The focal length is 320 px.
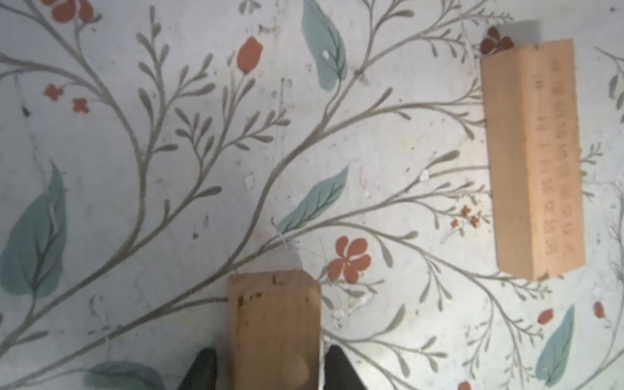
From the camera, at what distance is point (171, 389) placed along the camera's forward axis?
91mm

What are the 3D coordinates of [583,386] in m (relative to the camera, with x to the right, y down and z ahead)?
(0.112, 0.075, 0.159)

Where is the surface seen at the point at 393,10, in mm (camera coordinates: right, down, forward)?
(25, -55, 106)

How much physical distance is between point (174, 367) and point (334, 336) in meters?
0.050

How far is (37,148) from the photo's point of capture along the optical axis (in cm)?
7.2

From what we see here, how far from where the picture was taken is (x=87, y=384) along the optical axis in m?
0.082

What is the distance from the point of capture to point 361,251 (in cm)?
11.1

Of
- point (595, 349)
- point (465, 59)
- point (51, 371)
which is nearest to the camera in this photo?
point (51, 371)

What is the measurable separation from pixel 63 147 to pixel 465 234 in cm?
13.0

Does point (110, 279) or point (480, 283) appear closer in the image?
point (110, 279)

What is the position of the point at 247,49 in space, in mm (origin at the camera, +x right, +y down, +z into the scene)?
(-19, -39, 89)

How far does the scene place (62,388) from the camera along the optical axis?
0.080 meters

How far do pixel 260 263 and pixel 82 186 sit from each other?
0.173 ft

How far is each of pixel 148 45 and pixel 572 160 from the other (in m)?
0.138

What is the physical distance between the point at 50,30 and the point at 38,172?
3.3cm

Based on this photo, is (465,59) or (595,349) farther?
(595,349)

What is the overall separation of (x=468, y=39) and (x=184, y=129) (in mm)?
100

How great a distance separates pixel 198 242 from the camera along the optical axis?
0.090 meters

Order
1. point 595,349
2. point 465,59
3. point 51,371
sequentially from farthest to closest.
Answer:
point 595,349
point 465,59
point 51,371

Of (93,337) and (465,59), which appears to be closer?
(93,337)

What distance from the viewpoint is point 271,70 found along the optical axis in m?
0.093

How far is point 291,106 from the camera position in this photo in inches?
3.79

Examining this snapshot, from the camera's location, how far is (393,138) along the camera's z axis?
0.111 metres
